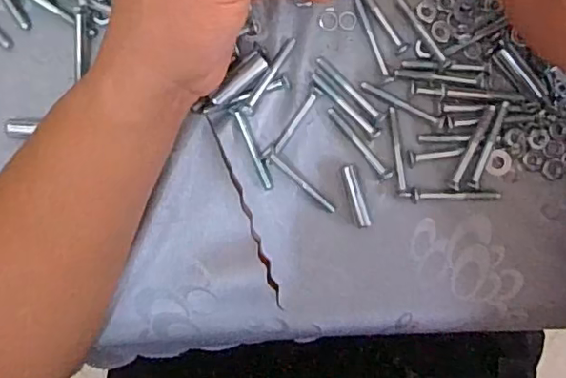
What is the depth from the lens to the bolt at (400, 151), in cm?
35.5
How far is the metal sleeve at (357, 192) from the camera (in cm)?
35.2
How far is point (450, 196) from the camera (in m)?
0.354
